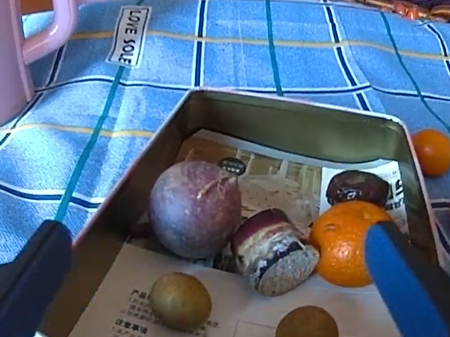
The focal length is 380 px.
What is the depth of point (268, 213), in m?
0.175
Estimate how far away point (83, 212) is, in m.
0.213
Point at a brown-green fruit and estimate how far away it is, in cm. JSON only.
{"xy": [308, 332], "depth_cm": 12.8}
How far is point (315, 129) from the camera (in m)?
0.259
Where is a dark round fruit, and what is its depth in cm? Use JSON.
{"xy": [194, 208], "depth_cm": 16.5}
